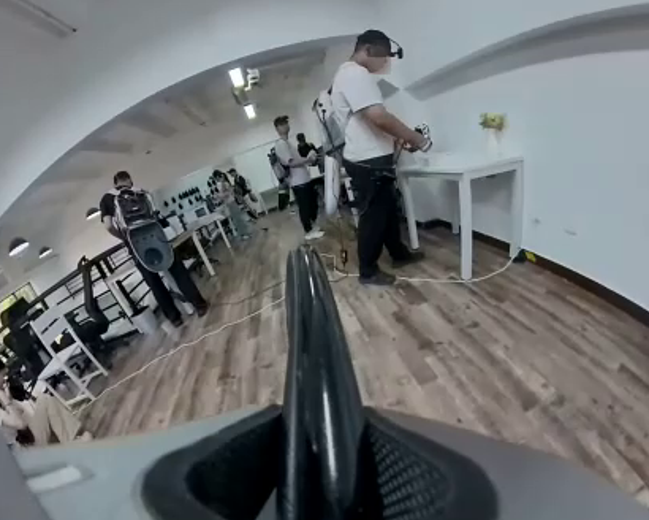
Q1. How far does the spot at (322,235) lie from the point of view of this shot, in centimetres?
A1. approx. 356.9 centimetres

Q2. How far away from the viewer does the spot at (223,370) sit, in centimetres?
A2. approx. 143.0 centimetres

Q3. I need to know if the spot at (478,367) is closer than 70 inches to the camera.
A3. yes

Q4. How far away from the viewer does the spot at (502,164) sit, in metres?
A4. approx. 1.319 metres

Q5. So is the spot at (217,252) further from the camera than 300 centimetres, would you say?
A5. yes

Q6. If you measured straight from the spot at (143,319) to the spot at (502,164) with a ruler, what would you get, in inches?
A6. approx. 140.0 inches

